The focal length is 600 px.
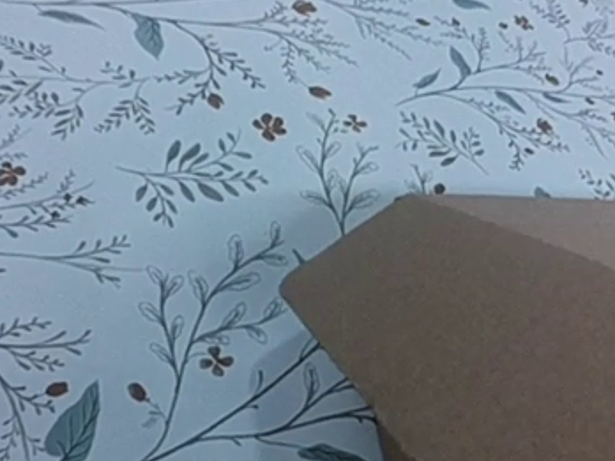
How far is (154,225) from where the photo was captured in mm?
254

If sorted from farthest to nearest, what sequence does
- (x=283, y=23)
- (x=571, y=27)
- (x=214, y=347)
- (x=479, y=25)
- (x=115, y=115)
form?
(x=571, y=27), (x=479, y=25), (x=283, y=23), (x=115, y=115), (x=214, y=347)

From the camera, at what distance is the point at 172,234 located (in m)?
0.253

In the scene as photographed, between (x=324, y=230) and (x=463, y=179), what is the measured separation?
3.46 inches

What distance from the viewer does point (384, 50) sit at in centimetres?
35.2

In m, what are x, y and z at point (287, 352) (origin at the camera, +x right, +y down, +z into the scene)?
(-0.008, 0.048, 0.236)

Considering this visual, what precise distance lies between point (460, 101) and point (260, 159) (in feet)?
0.436

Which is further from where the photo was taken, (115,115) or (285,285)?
(115,115)

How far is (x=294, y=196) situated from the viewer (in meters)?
0.278

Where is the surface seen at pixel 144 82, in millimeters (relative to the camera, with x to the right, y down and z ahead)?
(-84, -76, 295)

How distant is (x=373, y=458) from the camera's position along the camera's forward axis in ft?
0.724

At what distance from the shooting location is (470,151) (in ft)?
1.061

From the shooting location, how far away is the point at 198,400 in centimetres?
21.8

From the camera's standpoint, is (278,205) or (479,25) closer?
(278,205)

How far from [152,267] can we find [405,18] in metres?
0.240

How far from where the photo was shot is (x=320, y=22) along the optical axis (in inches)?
13.88

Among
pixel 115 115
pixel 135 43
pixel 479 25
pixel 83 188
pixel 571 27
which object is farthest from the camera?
pixel 571 27

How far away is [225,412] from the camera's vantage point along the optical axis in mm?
218

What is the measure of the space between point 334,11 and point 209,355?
235mm

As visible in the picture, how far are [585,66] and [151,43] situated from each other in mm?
305

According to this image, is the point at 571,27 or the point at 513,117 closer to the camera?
the point at 513,117

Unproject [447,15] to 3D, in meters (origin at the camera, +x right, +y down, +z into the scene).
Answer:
(0.094, -0.150, 0.391)

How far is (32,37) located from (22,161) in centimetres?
8.6
